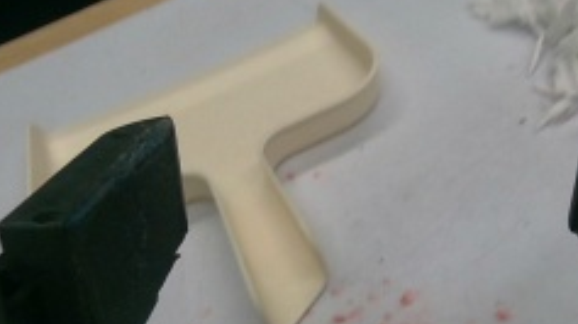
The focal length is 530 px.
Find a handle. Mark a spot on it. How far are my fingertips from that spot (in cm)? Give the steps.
Where the fingertips would meet: pixel (374, 160), depth: about 10.8 cm
Handle: pixel (274, 247), depth: about 21.2 cm
Forward = object depth - fingertip depth = 21.2 - 10.8 = 10.4 cm
Right of the fingertips: about -3.6 cm
Down from the fingertips: about 3.0 cm
Distance = sqrt(forward^2 + right^2 + down^2) = sqrt(10.4^2 + (-3.6)^2 + 3.0^2) = 11.4 cm
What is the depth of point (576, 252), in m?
0.186
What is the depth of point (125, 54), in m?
0.344
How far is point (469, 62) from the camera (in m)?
0.272
